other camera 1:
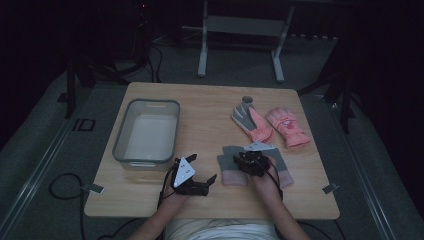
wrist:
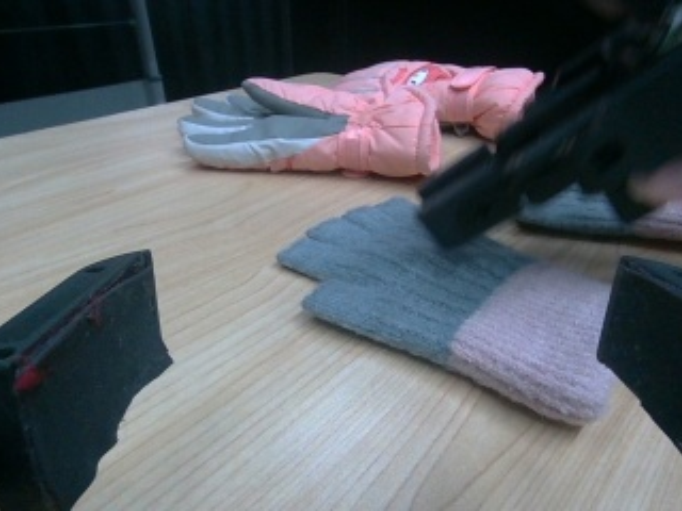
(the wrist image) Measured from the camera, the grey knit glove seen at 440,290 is 8 inches away.
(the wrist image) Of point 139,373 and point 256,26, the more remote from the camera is point 256,26.
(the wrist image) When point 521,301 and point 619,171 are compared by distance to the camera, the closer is point 619,171.
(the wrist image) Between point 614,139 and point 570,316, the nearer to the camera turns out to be point 614,139.
